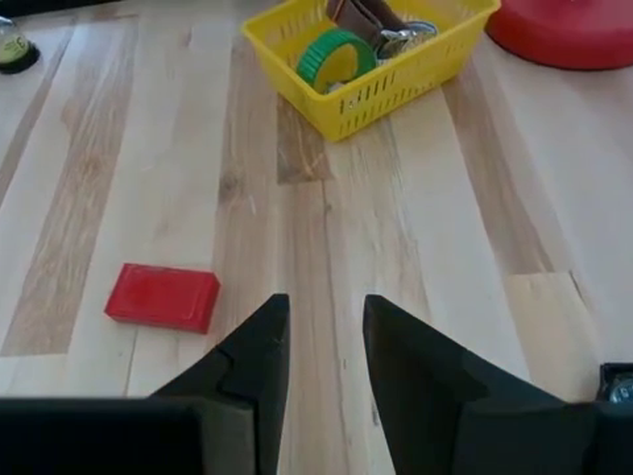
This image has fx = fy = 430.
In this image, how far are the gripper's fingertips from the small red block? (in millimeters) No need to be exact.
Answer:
The straight-line distance between the gripper tips and the small red block is 169 mm.
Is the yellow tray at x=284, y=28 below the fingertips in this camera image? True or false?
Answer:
False.
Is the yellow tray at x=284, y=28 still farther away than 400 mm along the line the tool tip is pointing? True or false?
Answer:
False
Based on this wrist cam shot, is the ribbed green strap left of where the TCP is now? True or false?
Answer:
False
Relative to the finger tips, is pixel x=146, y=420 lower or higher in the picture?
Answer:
Pixel x=146, y=420 is lower in the picture.
